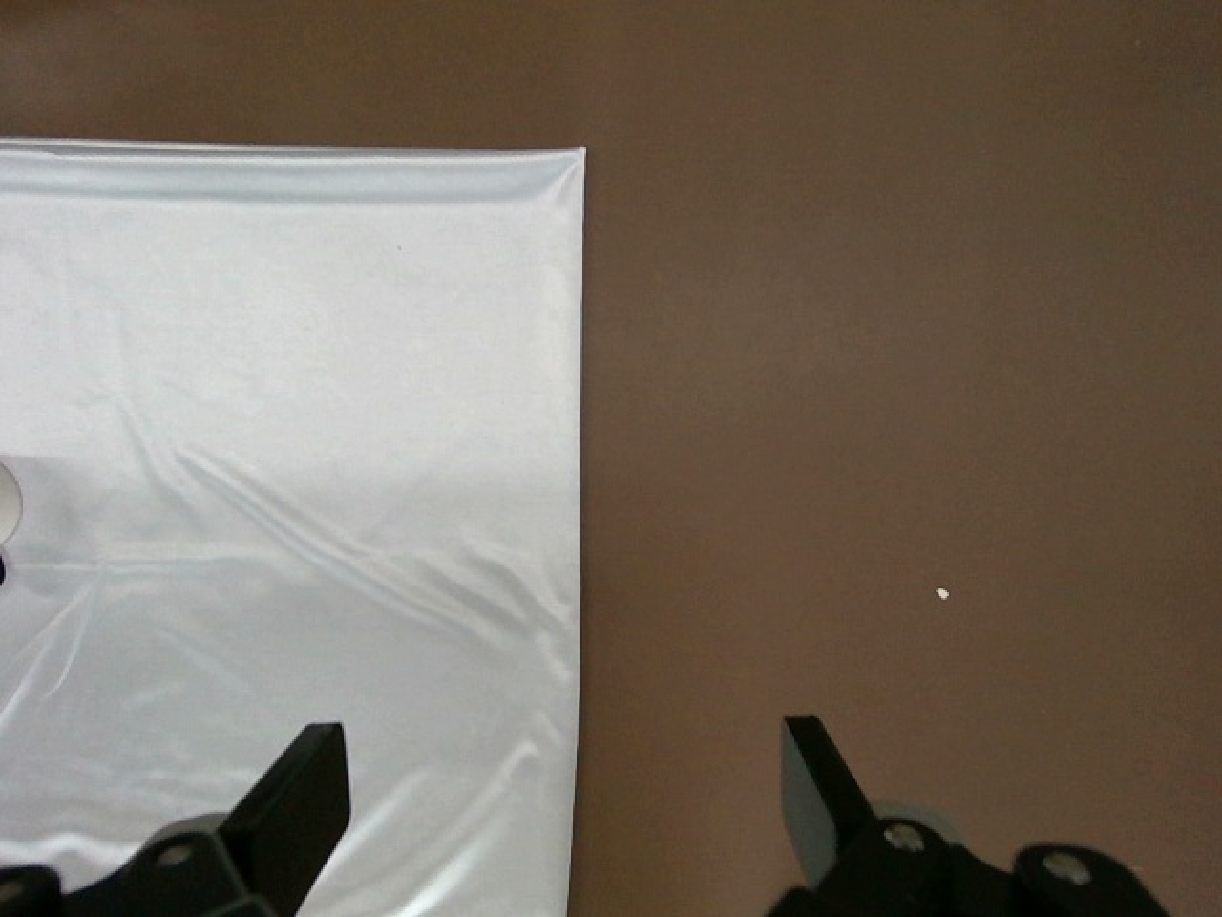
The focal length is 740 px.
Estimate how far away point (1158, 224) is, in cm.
58.1
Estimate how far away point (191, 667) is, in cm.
63.7
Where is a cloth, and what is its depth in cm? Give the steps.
Location: (291, 371)
Edge pixels: (19, 527), (577, 533)
Apparent size = √((577 - 19)² + (533 - 527)²) = 558 px
Real size ≈ 48.1 cm
Depth = focal length · real size / apparent size = 740 · 48.1 / 558 = 63.8 cm
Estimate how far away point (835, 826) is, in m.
0.113
